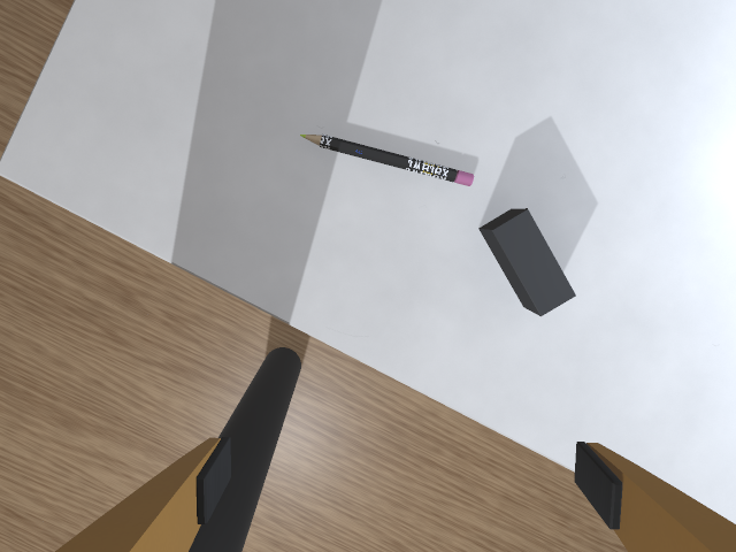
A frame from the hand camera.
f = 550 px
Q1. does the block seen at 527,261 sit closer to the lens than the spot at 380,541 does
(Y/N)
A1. Y

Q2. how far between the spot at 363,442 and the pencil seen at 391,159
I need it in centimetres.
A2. 105.3cm

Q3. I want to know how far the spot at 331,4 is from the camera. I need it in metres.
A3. 0.414m

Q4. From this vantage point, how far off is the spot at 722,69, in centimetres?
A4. 42.8cm

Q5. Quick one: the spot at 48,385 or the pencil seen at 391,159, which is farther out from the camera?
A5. the spot at 48,385

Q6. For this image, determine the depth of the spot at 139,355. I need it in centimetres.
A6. 130.4cm

